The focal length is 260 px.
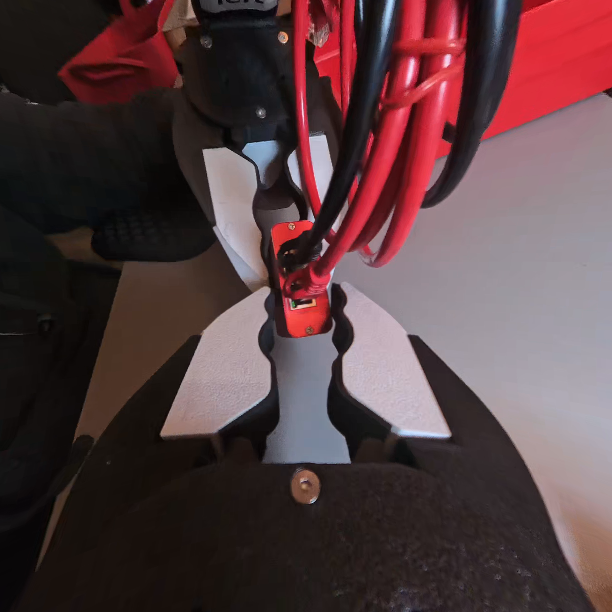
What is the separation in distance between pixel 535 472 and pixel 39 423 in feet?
1.163

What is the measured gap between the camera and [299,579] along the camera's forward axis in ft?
0.128

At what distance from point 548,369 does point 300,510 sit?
0.205 meters

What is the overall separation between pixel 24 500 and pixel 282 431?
0.205 m

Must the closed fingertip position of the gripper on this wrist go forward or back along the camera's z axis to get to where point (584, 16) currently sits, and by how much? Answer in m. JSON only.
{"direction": "forward", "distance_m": 0.051}

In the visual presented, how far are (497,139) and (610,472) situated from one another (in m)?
0.302

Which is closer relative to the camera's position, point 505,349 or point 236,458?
point 236,458

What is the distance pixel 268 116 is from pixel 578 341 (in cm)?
24.4

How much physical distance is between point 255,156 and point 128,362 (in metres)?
0.216

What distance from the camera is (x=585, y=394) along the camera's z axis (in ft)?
0.528

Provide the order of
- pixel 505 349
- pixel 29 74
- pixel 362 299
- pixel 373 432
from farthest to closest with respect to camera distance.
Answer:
pixel 29 74, pixel 505 349, pixel 362 299, pixel 373 432

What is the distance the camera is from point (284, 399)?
0.647 ft

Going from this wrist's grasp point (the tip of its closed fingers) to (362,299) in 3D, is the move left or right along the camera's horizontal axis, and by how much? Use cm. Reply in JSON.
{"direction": "right", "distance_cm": 2.6}

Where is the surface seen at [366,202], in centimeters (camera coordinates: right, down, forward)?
(1.5, -2.6, 6.5)

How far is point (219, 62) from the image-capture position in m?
0.134

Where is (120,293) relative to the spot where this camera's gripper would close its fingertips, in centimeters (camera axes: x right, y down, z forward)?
(-20.5, -0.6, 14.1)

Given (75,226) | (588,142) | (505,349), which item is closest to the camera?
(505,349)

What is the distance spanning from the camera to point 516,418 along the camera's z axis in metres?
0.163

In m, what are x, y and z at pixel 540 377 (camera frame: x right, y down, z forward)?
(0.155, 0.047, 0.170)

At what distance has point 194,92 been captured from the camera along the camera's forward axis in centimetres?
13.2

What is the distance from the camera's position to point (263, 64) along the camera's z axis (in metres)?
0.137

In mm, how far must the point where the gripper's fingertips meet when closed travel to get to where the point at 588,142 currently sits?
327

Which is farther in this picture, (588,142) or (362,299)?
(588,142)

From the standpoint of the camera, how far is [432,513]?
46 millimetres

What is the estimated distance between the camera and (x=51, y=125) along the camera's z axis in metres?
0.261

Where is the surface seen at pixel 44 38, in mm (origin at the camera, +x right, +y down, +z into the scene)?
(-653, -668, 640)

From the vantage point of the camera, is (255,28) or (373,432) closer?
(373,432)
